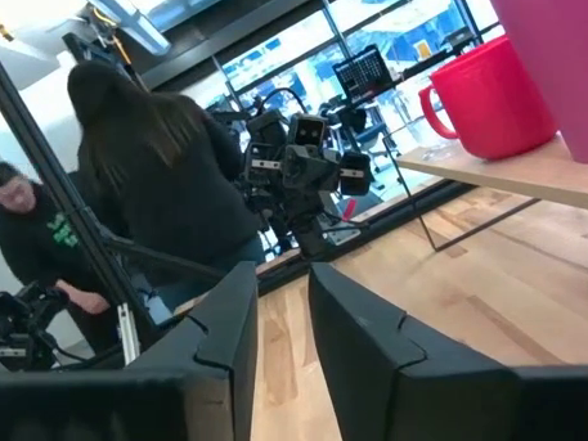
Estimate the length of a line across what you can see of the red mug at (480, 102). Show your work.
True size: about 9.0 cm
Opposite edges: (458, 59), (509, 156)
Size in the image = sqrt((509 - 458)^2 + (156 - 59)^2) = 110 px
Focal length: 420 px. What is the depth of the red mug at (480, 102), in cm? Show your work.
Distance from the camera = focal length * true size / size in the image = 420 * 9.0 / 110 = 34.4 cm
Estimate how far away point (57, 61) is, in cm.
377.8
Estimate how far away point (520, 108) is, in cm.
32.3
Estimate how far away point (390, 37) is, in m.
4.201
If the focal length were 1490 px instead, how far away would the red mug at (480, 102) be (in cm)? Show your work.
Distance from the camera = focal length * true size / size in the image = 1490 * 9.0 / 110 = 121.9 cm
